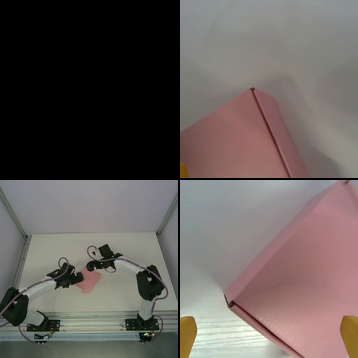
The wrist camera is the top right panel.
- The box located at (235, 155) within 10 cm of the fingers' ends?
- Yes
